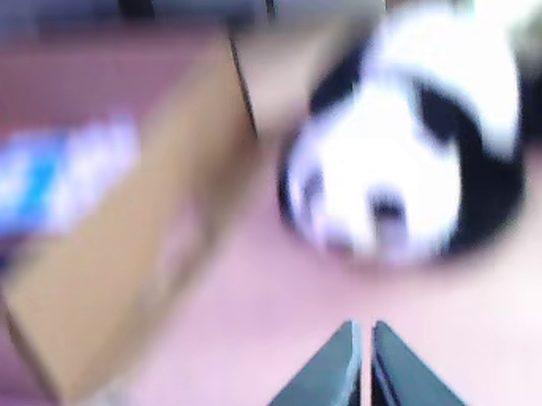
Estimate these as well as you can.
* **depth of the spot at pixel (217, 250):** 345 millimeters
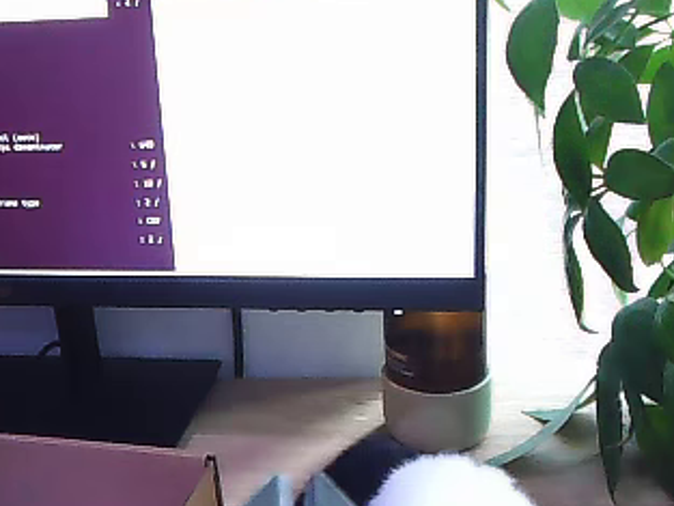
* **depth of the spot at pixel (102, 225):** 517 millimeters
